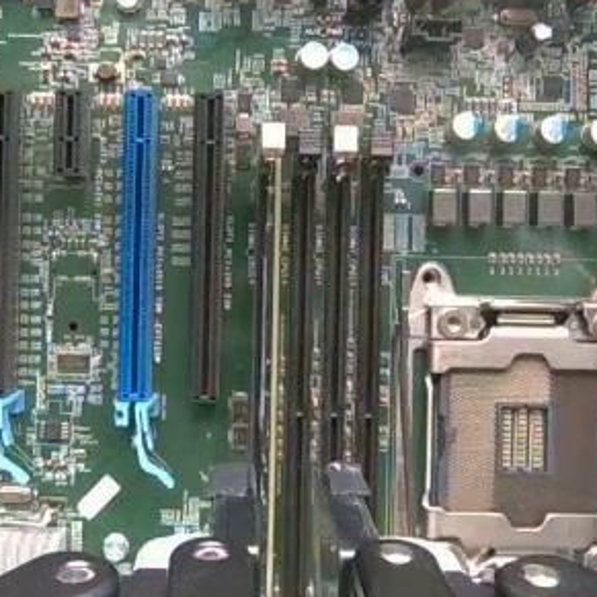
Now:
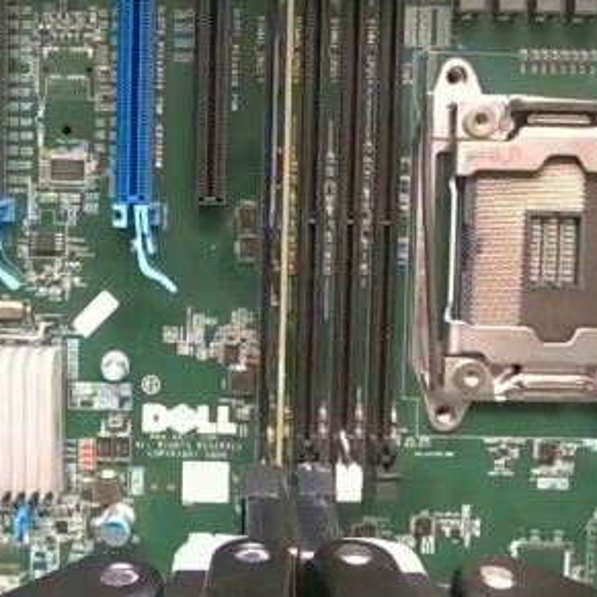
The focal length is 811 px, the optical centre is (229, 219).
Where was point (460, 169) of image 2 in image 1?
[435, 367]
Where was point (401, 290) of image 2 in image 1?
[382, 477]
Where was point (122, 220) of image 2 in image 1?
[123, 418]
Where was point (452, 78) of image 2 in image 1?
[427, 280]
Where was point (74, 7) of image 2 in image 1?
[81, 214]
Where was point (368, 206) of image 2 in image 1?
[351, 397]
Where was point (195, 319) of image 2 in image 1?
[191, 502]
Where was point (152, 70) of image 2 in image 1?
[152, 274]
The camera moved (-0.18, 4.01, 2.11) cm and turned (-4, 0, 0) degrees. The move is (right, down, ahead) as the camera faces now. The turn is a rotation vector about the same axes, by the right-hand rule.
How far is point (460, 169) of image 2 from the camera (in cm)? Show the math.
In image 1: (435, 367)
Lens distortion: small
Corrected for the turn = (435, 367) rotated by (4, 0, 0) degrees = (433, 309)
Disparity in y = 309 − 169 = 140 px
Pixels from centre = 309 − 219 = 90 px
Depth = (focal length × move down − pixels from centre × move ahead) ÷ disparity = (811 × 4.01 − 90 × 2.11) ÷ 140 = (3252.11 − 189.9) ÷ 140 = 3062.21 ÷ 140 = 21.9 cm
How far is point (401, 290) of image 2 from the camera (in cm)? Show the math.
In image 1: (382, 477)
Lens distortion: small
Corrected for the turn = (382, 477) rotated by (4, 0, 0) degrees = (379, 416)
Disparity in y = 416 − 290 = 126 px
Pixels from centre = 416 − 219 = 197 px
Depth = (focal length × move down − pixels from centre × move ahead) ÷ disparity = (811 × 4.01 − 197 × 2.11) ÷ 126 = (3252.11 − 415.67) ÷ 126 = 2836.44 ÷ 126 = 22.5 cm
